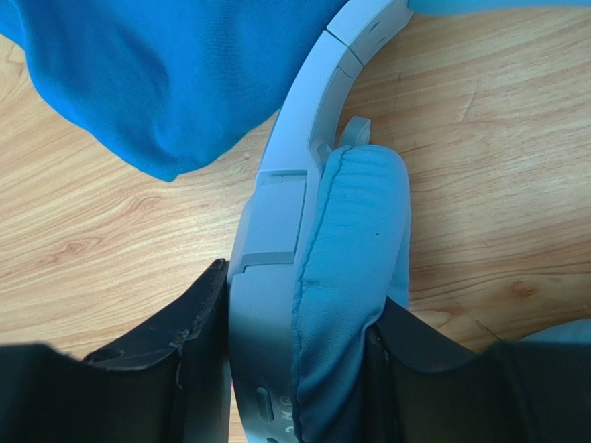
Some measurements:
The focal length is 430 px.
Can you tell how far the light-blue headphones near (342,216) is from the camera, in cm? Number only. 11
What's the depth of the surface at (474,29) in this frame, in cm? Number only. 14
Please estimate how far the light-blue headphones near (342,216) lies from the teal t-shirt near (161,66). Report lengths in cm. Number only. 10
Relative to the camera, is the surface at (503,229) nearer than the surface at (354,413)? No
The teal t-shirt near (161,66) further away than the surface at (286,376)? Yes
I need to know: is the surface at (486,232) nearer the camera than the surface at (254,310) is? No
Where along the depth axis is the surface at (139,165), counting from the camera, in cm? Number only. 17
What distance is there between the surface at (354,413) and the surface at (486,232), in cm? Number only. 10
